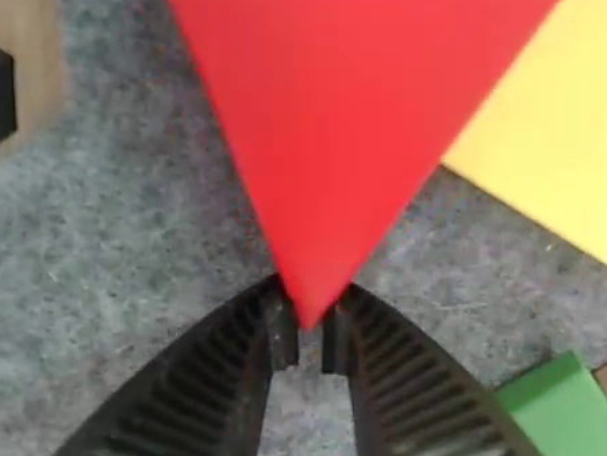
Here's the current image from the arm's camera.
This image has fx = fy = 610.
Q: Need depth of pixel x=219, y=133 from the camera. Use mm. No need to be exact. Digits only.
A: 116
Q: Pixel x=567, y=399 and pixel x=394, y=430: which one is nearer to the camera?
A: pixel x=394, y=430
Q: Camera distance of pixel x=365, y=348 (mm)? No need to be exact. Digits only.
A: 105
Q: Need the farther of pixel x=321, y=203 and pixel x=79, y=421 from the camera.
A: pixel x=79, y=421
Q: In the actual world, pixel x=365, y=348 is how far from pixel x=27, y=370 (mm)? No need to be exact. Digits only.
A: 76
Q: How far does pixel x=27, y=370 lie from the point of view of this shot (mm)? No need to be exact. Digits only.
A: 136
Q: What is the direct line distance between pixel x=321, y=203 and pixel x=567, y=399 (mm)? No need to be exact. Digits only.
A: 72
